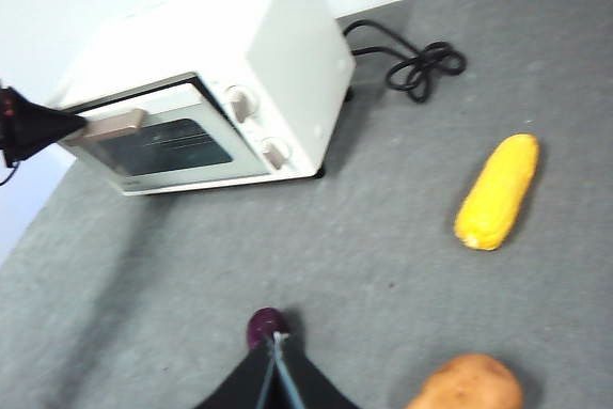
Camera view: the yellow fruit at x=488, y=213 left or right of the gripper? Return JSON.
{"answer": "right"}
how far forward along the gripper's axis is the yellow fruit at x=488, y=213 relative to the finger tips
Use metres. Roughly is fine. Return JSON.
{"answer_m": 0.29}
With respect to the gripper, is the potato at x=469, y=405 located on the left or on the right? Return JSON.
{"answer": "right"}
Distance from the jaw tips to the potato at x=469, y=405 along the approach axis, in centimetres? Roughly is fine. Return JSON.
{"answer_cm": 16}
